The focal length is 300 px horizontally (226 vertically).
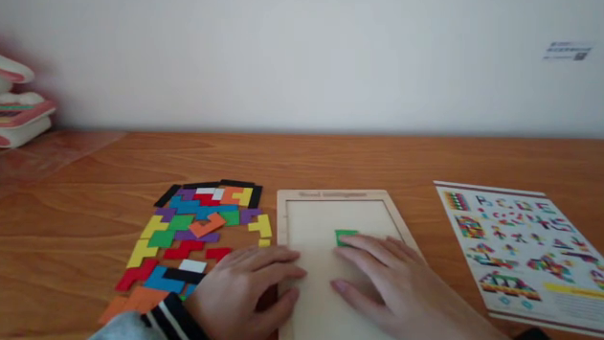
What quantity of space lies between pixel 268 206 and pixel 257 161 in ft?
0.42

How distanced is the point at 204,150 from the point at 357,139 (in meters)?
0.32

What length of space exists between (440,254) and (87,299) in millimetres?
419

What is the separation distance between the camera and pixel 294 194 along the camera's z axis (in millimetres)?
502

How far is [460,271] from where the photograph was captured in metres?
0.42

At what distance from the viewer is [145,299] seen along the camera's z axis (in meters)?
0.36

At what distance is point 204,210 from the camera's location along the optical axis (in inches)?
18.31

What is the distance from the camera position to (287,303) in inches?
13.94

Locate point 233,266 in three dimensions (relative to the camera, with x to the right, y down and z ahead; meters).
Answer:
(-0.074, 0.128, 0.349)

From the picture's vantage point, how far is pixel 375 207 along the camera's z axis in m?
0.49

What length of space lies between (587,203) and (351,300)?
0.44m

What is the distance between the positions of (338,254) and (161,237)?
0.774 feet

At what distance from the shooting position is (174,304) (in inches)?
12.46

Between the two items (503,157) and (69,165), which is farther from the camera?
(503,157)

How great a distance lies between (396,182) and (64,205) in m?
0.54

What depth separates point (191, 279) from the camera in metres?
0.39

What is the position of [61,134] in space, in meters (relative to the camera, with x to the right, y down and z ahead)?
(-0.579, -0.107, 0.656)

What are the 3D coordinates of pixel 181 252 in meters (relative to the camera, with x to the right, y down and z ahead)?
(-0.156, 0.134, 0.413)

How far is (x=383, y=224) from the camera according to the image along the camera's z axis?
0.46 meters
